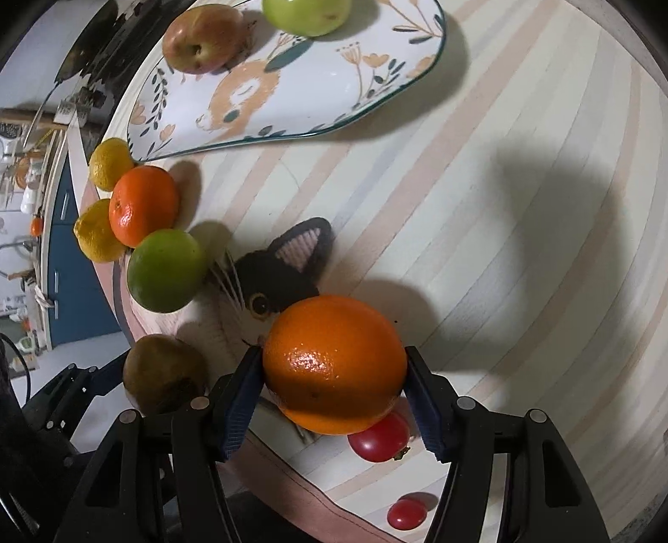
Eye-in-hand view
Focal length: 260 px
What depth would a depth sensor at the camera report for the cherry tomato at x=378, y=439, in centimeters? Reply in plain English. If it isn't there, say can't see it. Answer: The camera is 10.8 centimetres from the cherry tomato at x=378, y=439.
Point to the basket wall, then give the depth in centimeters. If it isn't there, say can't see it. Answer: can't see it
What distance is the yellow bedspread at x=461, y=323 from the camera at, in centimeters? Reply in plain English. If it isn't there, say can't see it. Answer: can't see it
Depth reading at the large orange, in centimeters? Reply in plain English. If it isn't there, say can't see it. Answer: About 8.7 centimetres.
